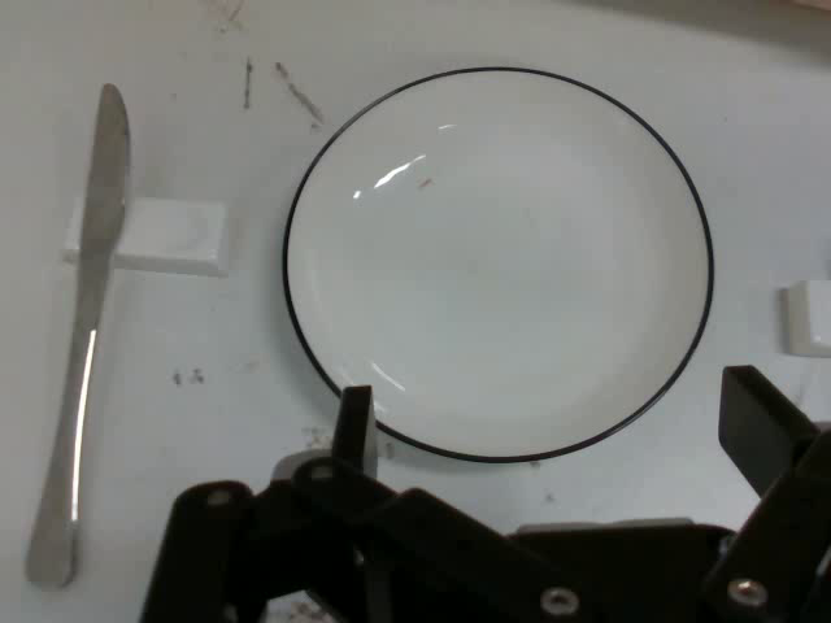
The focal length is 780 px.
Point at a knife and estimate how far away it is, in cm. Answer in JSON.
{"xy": [49, 561], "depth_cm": 33.3}
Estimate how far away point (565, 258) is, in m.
0.366
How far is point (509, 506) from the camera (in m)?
0.339
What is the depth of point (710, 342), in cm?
36.2
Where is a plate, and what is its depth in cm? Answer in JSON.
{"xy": [497, 247], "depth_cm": 36.8}
